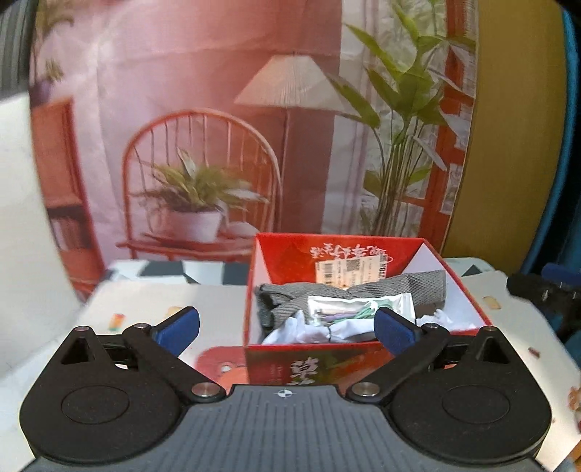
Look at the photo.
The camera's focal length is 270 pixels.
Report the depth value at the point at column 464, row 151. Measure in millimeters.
596 mm.

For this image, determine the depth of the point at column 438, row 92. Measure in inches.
20.4 in.

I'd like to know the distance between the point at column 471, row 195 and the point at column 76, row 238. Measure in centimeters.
117.7 cm.

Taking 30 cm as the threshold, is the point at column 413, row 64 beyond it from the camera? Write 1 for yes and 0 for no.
1

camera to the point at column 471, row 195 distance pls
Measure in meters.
0.638 m.

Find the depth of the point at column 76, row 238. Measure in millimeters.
647 mm.

